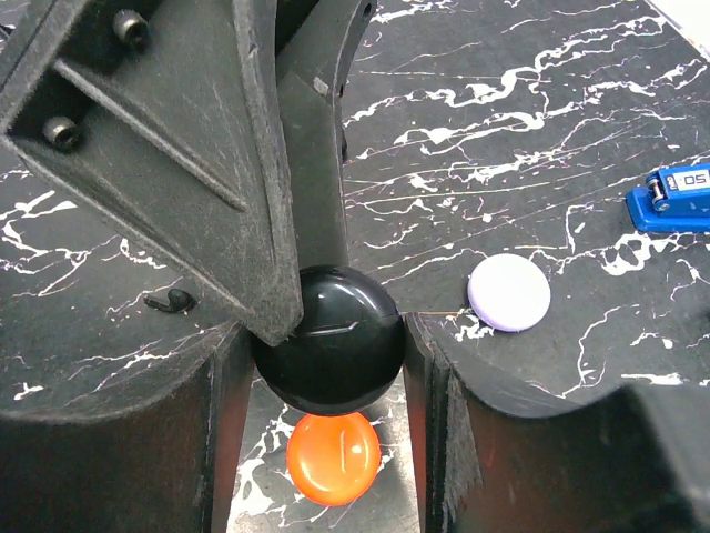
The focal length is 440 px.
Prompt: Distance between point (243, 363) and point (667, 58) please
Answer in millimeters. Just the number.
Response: 445

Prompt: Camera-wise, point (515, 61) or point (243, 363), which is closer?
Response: point (243, 363)

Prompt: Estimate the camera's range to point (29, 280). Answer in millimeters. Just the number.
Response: 290

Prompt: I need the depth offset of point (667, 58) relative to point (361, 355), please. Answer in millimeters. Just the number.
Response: 242

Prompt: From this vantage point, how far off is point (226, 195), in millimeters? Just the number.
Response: 109

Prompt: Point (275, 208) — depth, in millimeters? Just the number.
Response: 109

